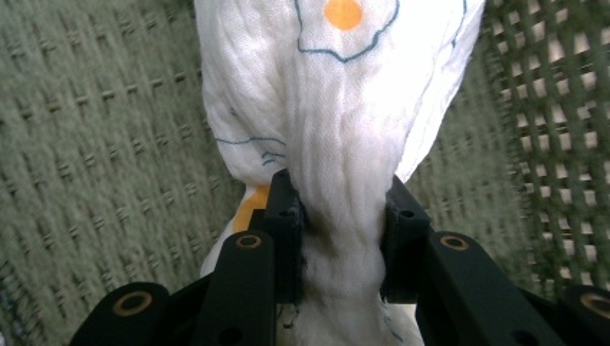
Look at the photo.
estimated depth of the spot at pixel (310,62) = 8.0 centimeters
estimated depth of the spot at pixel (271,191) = 8.8 centimeters
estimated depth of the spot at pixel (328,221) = 8.3 centimeters
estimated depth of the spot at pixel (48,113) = 13.3 centimeters
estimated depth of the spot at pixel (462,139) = 17.1 centimeters
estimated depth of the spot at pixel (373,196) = 8.1 centimeters
